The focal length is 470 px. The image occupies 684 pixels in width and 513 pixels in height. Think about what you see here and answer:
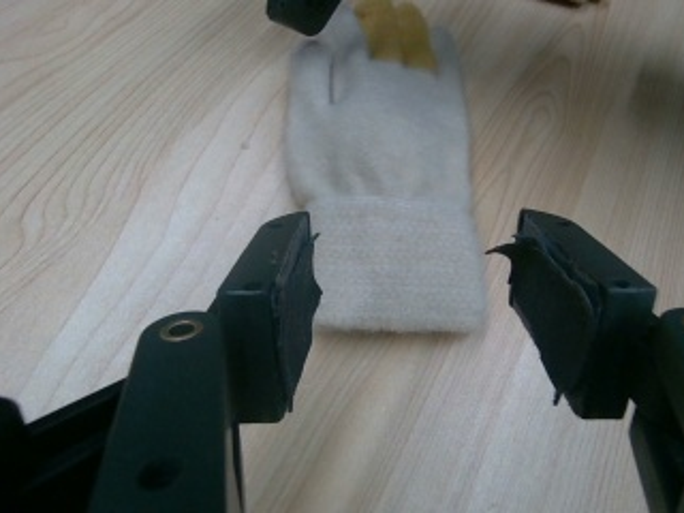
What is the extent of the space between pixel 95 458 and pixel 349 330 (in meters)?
0.121

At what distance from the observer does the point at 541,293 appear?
9.3 centimetres

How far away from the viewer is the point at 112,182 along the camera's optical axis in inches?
8.17

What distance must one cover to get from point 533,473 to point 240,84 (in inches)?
8.67

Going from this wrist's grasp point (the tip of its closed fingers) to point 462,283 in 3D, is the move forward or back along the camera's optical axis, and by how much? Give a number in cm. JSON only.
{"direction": "forward", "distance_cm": 7.7}

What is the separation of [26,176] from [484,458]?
0.711 feet

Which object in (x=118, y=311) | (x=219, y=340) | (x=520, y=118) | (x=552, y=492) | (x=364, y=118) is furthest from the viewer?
(x=520, y=118)

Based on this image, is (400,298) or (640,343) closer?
(640,343)

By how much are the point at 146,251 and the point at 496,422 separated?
15.3 cm

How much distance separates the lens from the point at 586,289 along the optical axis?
77mm

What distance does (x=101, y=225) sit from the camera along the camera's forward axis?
198 mm

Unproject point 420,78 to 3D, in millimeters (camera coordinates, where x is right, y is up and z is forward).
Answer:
(41, 93, 238)

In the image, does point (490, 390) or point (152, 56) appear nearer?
point (490, 390)

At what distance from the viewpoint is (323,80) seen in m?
0.245

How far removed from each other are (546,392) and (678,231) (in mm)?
119

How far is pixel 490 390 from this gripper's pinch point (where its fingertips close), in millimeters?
87

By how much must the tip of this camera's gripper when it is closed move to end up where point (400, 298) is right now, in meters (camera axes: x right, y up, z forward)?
(0.003, -0.009, 0.067)

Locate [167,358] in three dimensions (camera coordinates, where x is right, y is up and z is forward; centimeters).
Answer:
(-2.5, -1.5, 7.0)

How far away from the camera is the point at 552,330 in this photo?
88 mm

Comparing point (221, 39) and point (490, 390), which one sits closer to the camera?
point (490, 390)

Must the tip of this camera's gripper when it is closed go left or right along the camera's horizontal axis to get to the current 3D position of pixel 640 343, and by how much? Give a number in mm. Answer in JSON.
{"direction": "right", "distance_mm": 30}

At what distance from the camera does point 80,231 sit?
19.6cm

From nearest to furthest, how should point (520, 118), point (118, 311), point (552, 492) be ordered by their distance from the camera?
point (552, 492)
point (118, 311)
point (520, 118)

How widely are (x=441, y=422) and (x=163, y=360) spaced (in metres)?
0.127

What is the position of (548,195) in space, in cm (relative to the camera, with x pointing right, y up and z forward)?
(10.3, 3.0, 22.3)

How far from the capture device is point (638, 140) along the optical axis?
24.7 cm

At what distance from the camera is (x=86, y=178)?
20.8 centimetres
